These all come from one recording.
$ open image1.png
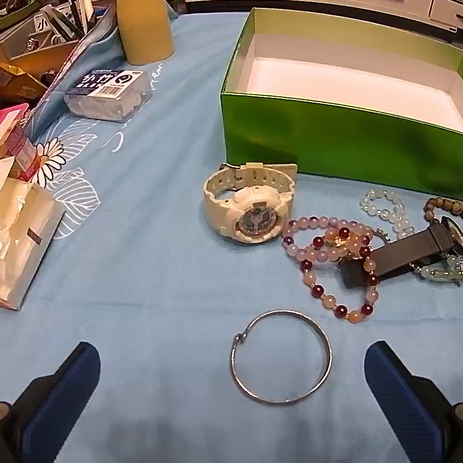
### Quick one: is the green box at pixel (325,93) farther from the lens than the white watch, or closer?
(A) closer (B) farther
B

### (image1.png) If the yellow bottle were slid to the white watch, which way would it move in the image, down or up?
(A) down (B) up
A

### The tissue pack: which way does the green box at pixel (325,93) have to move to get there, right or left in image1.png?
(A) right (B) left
B

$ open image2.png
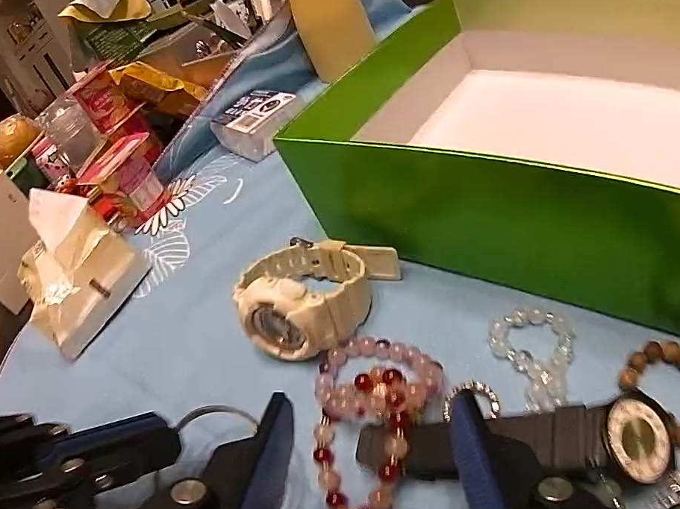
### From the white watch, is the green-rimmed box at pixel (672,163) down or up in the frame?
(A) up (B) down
A

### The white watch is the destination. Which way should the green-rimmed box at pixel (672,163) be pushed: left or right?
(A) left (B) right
A

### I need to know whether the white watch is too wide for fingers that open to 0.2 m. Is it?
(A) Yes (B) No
B

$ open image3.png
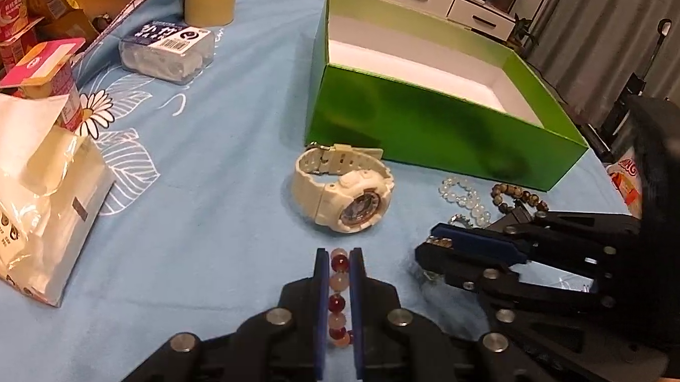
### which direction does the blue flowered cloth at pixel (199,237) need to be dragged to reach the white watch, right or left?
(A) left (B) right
B

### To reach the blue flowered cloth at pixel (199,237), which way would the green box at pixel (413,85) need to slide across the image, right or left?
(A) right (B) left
B

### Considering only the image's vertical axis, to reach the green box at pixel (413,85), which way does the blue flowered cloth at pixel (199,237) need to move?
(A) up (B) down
A

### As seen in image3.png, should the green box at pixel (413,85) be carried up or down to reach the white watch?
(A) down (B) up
A

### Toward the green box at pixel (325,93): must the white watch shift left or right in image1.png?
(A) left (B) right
B

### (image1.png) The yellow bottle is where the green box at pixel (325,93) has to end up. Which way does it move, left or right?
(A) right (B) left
B

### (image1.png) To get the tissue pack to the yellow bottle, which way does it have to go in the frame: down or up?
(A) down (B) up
B

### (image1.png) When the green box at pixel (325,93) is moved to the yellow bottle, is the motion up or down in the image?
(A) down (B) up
B

